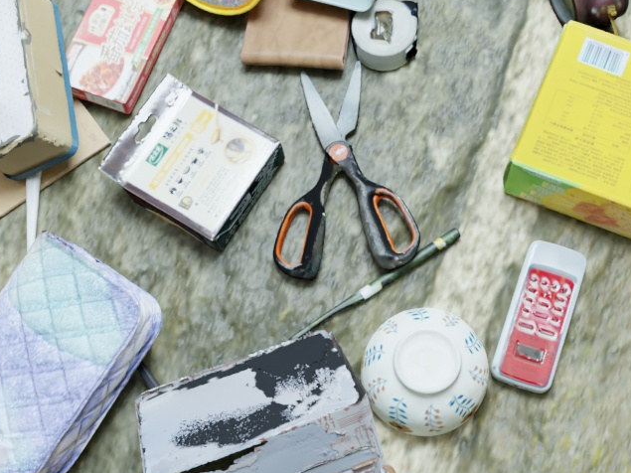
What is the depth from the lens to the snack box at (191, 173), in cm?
84.1
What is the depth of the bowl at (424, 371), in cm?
78.4
